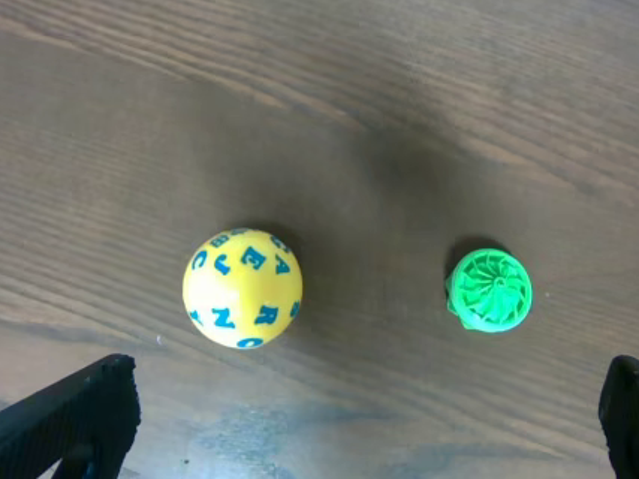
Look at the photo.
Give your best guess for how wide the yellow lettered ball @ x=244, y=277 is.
Around 0.06 m.
